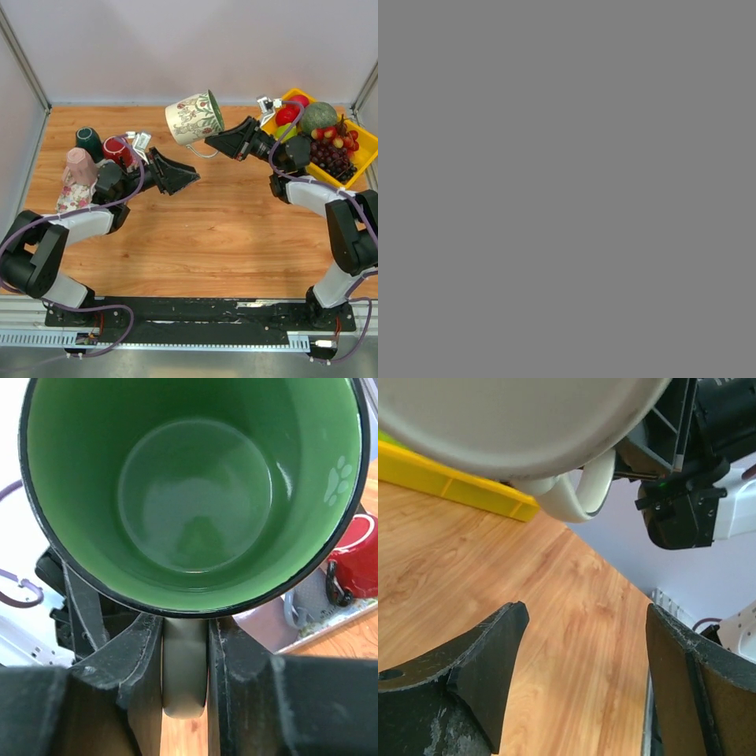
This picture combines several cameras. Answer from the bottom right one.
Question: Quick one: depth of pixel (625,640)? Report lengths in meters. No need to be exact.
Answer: Around 0.59 m.

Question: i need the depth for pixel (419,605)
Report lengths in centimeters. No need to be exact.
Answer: 39 cm, roughly.

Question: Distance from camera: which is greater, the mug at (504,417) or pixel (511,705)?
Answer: I'd go with pixel (511,705).

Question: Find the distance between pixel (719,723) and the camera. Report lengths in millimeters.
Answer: 67 mm.

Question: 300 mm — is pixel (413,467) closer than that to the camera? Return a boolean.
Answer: False

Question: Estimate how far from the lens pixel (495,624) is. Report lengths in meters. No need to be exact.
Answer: Approximately 0.11 m.

